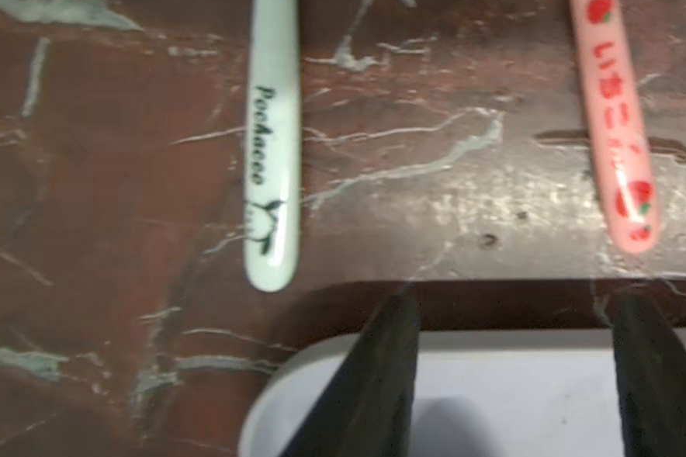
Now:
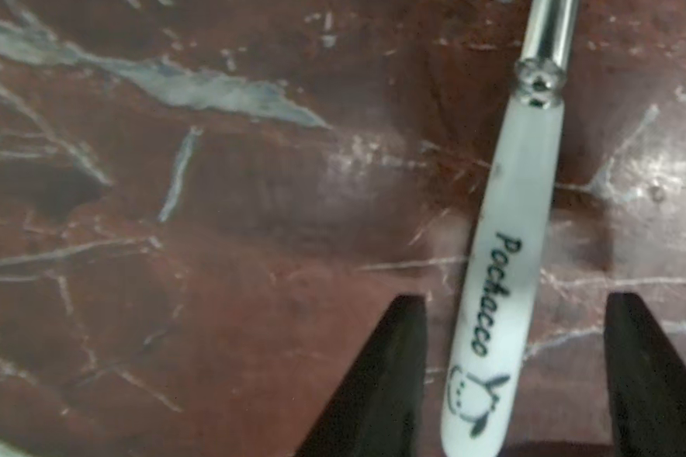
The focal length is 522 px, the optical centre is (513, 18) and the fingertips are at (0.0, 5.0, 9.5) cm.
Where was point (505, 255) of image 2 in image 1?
[264, 101]
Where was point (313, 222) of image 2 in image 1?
[138, 105]
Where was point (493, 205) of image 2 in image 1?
[254, 68]
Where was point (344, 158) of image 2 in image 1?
[155, 52]
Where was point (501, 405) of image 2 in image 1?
[282, 226]
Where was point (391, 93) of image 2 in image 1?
out of view
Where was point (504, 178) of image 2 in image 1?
[258, 44]
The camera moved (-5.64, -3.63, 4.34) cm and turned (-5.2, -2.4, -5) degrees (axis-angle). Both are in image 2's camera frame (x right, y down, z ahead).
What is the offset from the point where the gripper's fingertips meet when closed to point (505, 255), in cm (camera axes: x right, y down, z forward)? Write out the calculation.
Same point in image 1: (264, 101)
Lens distortion: small
Corrected for the turn = (264, 101) rotated by (5.2, 2.4, 5) degrees = (288, 32)
Shift in y = 32 - 255 = -223 px
Pixels from centre = 32 - 18 = 14 px
Depth = (focal length * move down - pixels from centre * move ahead) / shift = (522 * (-3.63) - 14 * 4.34) / (-223) = (-1894.86 - 60.76) / (-223) = -1955.62 / (-223) = 8.8 cm
Right of the camera ≈ -0.1 cm
Down from the camera ≈ 3.7 cm
Offset = (right, down, depth) - fingertips = (-0.1, 3.7, 8.8) - (0.0, 5.0, 9.5) = (-0.1, -1.3, -0.7) cm
Would the fingertips close on that exact spot? maybe
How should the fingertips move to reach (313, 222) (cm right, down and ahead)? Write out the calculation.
Same point in image 1: (138, 105)
Lens distortion: small
Corrected for the turn = (138, 105) rotated by (5.2, 2.4, 5) degrees = (169, 24)
Shift in y = 24 - 222 = -198 px
Pixels from centre = 24 - 18 = 6 px
Depth = (focal length * move down - pixels from centre * move ahead) / shift = (522 * (-3.63) - 6 * 4.34) / (-198) = (-1894.86 - 26.04) / (-198) = -1920.9 / (-198) = 9.7 cm
Right of the camera ≈ -3.7 cm
Down from the camera ≈ 3.6 cm
Offset = (right, down, depth) - fingertips = (-3.7, 3.6, 9.7) - (0.0, 5.0, 9.5) = (-3.7, -1.4, 0.2) cm
Would the fingertips close on that exact spot? maybe
